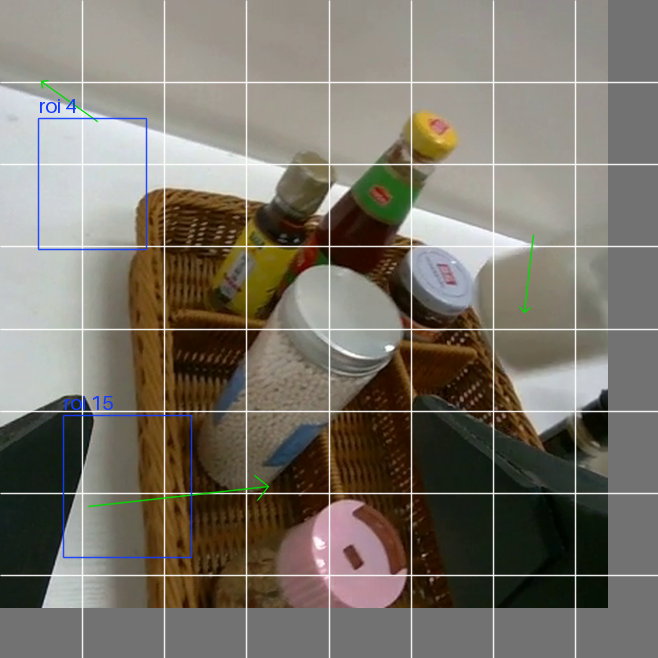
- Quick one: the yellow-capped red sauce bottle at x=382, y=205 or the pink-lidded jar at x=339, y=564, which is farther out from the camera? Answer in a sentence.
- The yellow-capped red sauce bottle sits farther back.
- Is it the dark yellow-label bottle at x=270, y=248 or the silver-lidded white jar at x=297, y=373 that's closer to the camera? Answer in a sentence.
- I'd say the silver-lidded white jar.
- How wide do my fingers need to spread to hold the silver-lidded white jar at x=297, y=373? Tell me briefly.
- Around 57 mm across.
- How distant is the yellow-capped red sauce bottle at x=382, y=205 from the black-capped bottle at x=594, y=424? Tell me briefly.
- Looks like 237 mm.
